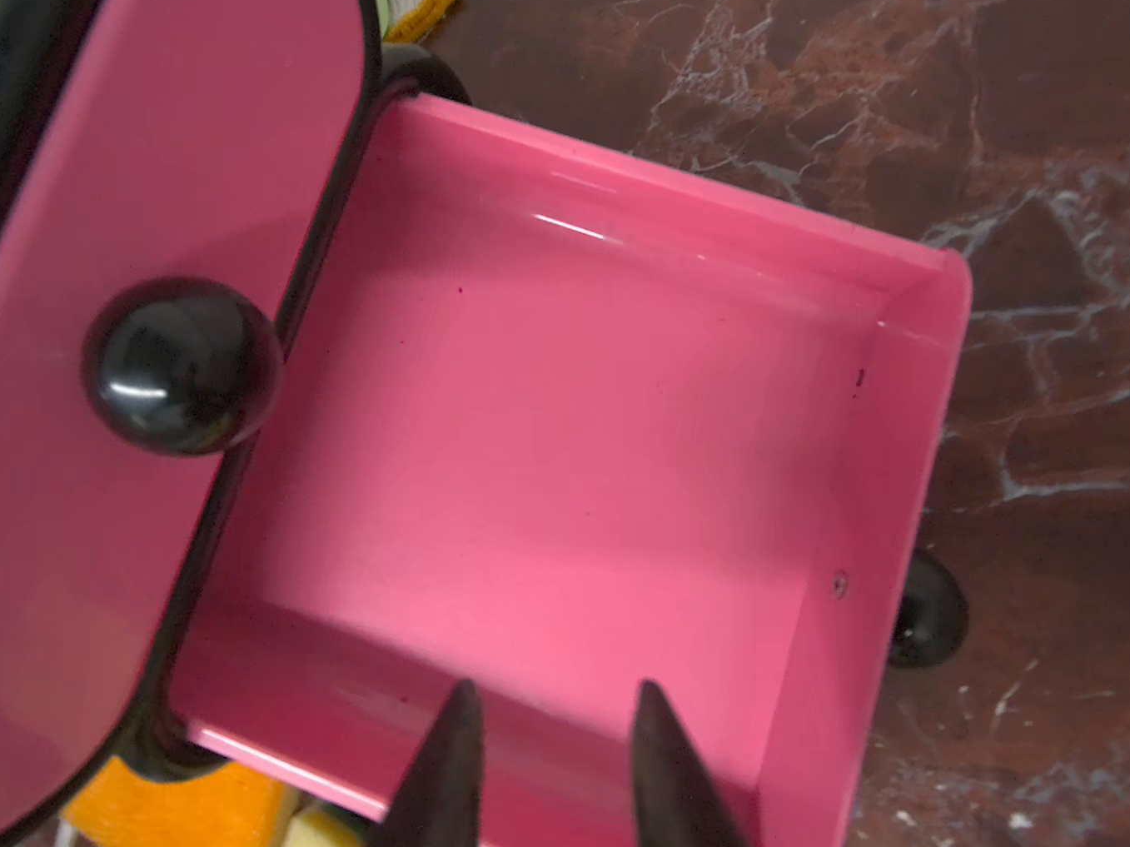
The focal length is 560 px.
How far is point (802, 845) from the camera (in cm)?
13.6
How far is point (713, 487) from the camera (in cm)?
17.5
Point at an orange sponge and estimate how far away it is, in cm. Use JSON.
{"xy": [200, 829], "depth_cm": 23.3}
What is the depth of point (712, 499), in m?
0.174
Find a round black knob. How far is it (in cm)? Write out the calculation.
Location: (183, 351)
Edges: (182, 278), (182, 454)
Size in pixels = 454 - 278 = 176 px
Real size ~ 2.8 cm
Depth = focal length * real size / size in pixels = 560 * 2.8 / 176 = 8.9 cm
